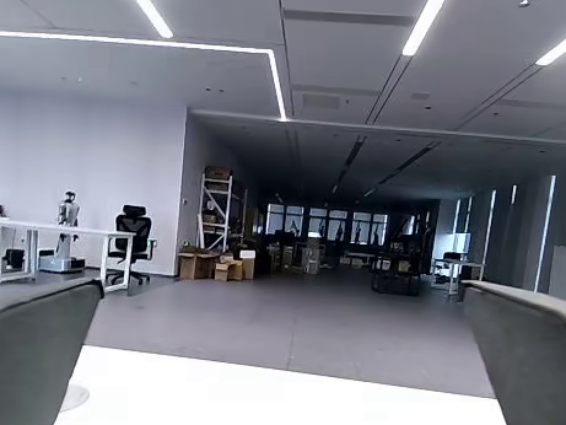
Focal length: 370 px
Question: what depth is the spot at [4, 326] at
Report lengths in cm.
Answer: approximately 6.0 centimetres

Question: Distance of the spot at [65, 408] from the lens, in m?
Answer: approximately 0.298 metres

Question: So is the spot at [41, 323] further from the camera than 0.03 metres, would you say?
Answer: yes

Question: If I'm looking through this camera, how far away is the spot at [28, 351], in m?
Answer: approximately 0.066 metres

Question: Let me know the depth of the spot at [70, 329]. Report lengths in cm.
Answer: approximately 8.2 centimetres

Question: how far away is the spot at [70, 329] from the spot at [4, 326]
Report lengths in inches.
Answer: approximately 1.0 inches

